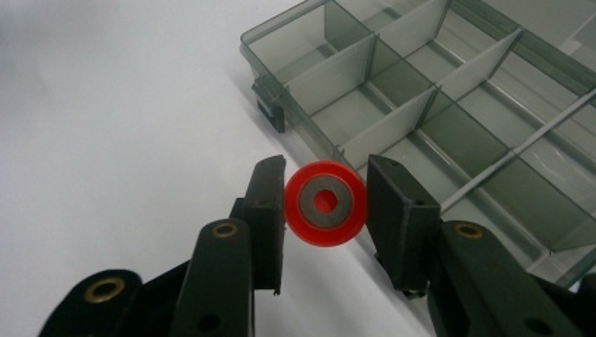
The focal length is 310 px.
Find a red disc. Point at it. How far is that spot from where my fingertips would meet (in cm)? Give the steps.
Where the fingertips would meet: at (321, 186), depth: about 11.2 cm
Red disc: at (333, 204), depth: about 8.9 cm
Forward = object depth - fingertip depth = 8.9 - 11.2 = -2.3 cm
Right of the fingertips: about 0.2 cm
Down from the fingertips: about 0.4 cm
Straight-line distance = sqrt(forward^2 + right^2 + down^2) = sqrt((-2.3)^2 + 0.2^2 + 0.4^2) = 2.3 cm
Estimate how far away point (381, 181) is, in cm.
8.4
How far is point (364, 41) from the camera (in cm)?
17.2
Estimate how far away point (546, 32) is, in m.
0.22
